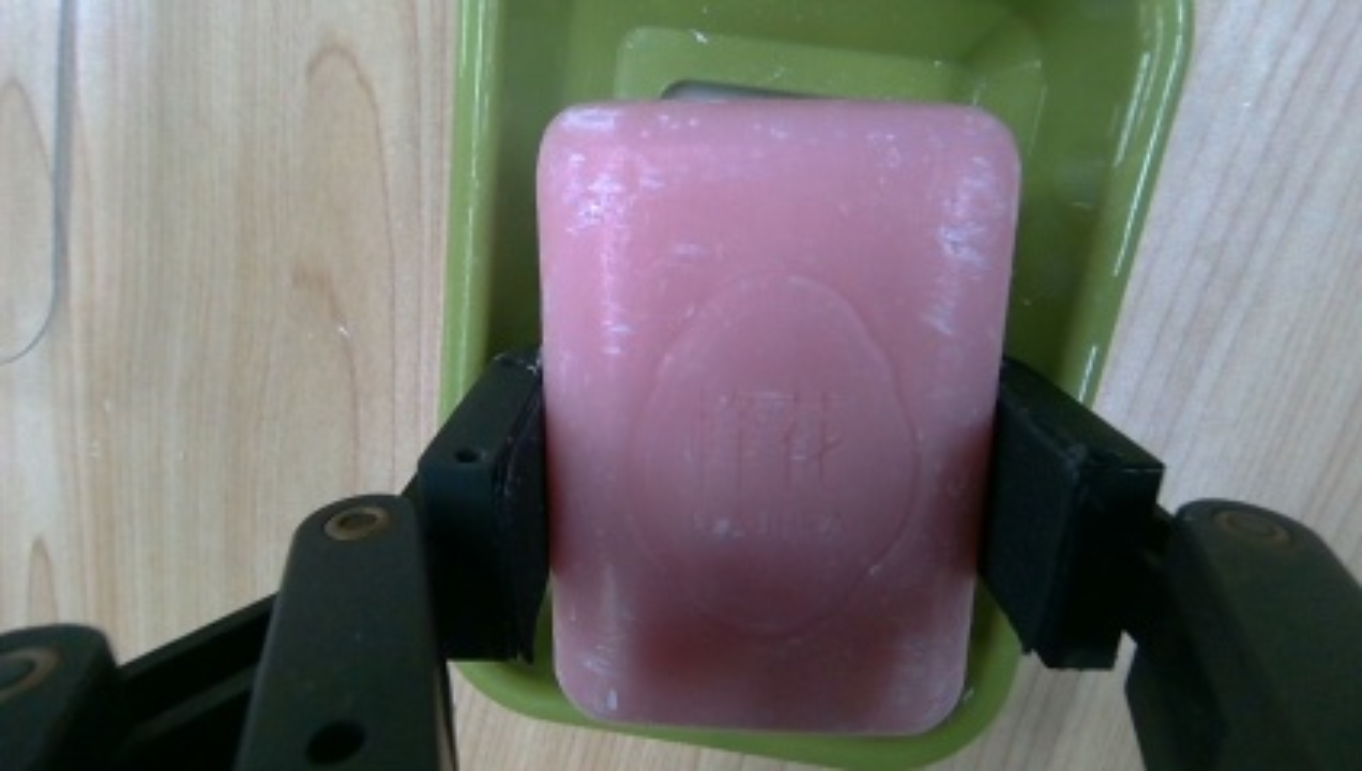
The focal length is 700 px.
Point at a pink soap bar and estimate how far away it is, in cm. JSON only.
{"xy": [778, 232], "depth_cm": 7.0}
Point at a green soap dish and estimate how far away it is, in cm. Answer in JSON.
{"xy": [1071, 65], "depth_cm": 10.0}
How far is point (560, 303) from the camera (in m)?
0.07
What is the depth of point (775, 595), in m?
0.08
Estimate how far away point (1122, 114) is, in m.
0.09
